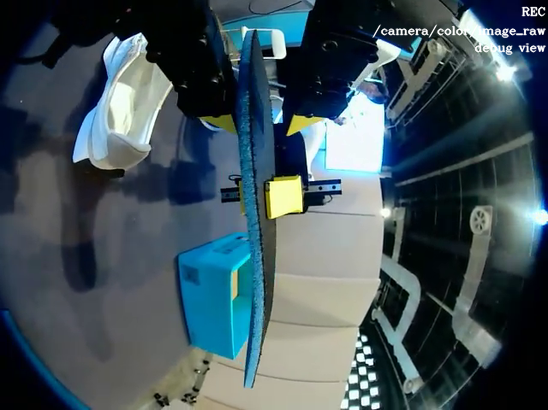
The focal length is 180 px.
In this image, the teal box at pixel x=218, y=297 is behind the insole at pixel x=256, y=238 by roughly 10.3in.
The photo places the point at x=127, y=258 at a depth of 9.2in.
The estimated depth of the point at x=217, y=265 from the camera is 13.6in.
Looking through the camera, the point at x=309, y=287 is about 65.1in away.
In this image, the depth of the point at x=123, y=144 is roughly 5.1in.
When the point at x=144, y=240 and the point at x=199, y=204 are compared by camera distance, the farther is the point at x=199, y=204.
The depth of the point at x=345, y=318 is 64.0in.
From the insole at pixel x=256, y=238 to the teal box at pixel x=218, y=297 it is 13.3in.
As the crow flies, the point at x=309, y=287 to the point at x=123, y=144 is 74.9in.
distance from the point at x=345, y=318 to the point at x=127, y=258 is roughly 89.6in
